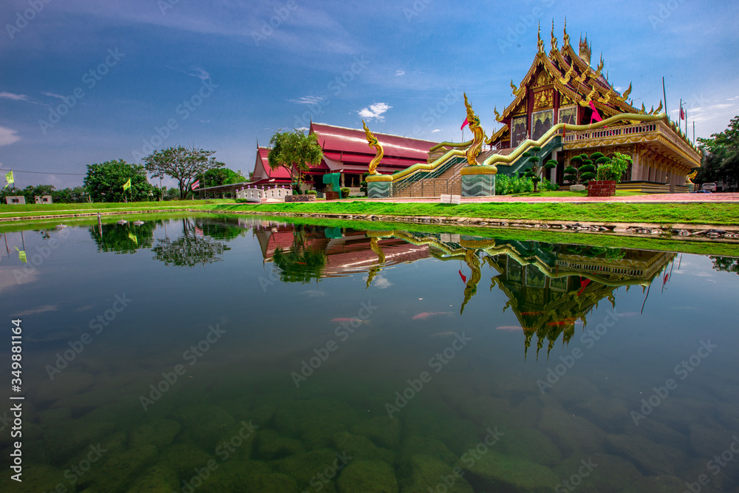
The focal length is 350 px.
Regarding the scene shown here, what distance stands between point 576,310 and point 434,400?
2.45 metres

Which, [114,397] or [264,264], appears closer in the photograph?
[114,397]

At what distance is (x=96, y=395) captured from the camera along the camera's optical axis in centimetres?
250

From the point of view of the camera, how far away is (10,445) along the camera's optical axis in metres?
2.05

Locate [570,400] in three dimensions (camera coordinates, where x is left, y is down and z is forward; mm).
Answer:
(-1337, 1026, 2312)

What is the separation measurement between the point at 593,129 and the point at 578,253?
55.7 ft

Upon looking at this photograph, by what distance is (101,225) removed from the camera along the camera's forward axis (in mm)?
18891

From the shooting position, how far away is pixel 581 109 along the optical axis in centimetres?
2286

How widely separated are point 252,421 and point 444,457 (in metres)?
1.17

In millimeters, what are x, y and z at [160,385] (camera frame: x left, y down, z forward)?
(1565, 1041, 2609)

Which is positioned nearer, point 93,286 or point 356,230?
point 93,286

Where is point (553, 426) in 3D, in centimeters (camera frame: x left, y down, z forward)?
(-110, 108, 209)

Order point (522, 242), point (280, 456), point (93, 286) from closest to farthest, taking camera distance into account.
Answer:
1. point (280, 456)
2. point (93, 286)
3. point (522, 242)

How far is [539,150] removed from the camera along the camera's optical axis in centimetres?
2075

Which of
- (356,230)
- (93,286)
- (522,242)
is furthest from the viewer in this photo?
(356,230)

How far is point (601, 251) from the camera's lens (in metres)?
7.24

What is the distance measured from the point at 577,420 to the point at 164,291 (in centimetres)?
522

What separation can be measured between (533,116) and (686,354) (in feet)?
84.3

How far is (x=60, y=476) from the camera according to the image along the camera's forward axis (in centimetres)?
181

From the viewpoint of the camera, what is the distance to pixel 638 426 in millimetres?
2076

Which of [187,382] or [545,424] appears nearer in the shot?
[545,424]

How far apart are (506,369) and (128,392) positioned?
280 cm

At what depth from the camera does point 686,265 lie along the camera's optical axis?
19.5 ft
